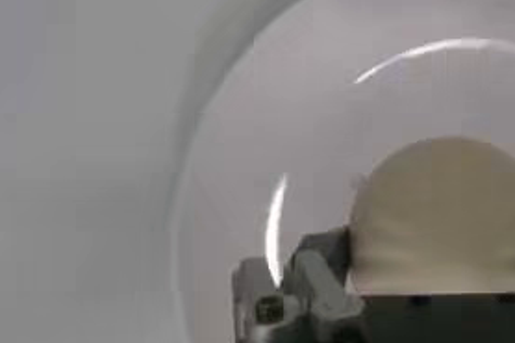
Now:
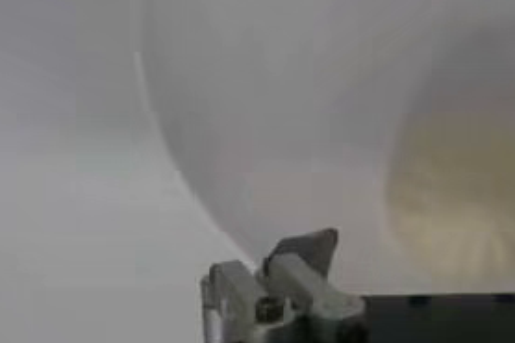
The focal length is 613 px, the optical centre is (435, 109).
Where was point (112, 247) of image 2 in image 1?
out of view
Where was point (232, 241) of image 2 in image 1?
out of view
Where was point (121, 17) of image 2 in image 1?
[159, 257]
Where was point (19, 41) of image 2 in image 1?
[69, 285]
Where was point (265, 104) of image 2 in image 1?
hidden
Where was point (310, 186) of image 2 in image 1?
out of view
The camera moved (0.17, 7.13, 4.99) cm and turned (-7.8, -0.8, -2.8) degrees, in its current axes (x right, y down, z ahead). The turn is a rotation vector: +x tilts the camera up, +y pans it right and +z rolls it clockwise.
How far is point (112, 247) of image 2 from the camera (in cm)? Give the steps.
Match in image 1: out of view, so can't triangulate
Depth by eye ~ 29.9 cm
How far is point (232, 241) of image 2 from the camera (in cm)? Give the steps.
Match in image 1: out of view, so can't triangulate
Depth by eye ~ 29.1 cm
